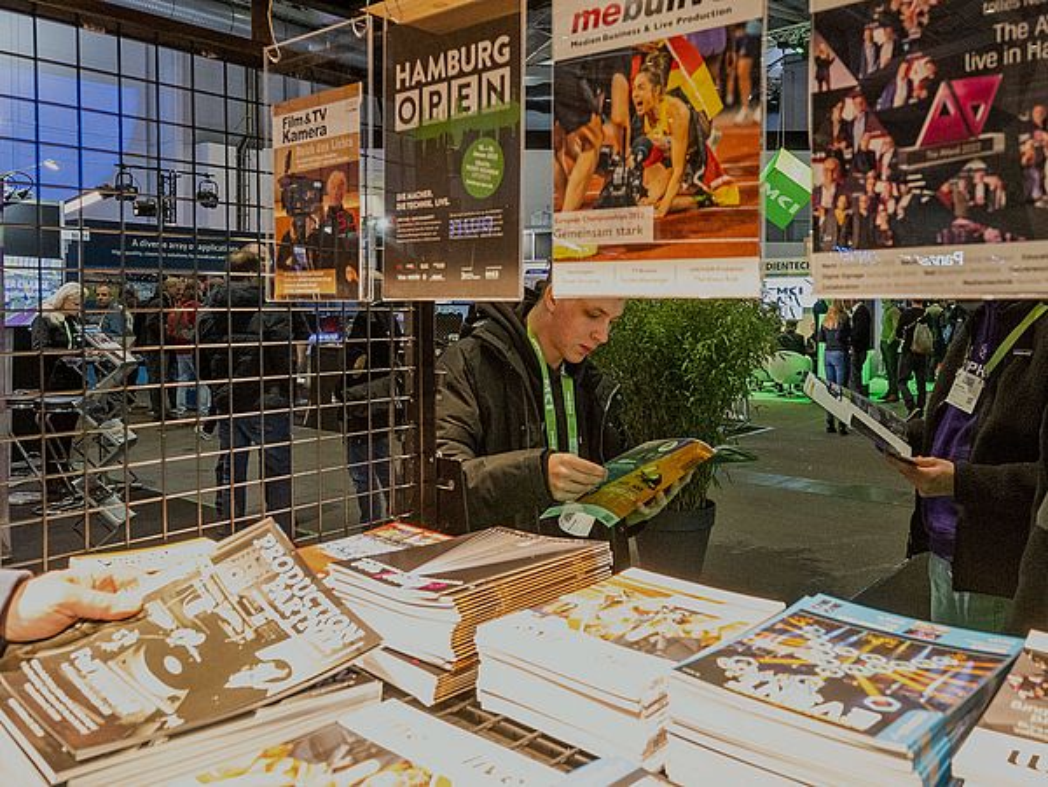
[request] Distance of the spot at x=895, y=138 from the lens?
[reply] 140.3 cm
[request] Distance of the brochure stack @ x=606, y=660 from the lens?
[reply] 141.5 cm
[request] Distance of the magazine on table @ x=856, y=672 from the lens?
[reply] 134.2 cm
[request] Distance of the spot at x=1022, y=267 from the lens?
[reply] 134.9 cm
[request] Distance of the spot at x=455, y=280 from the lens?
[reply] 175.4 cm
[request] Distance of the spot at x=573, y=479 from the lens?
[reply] 203.6 cm
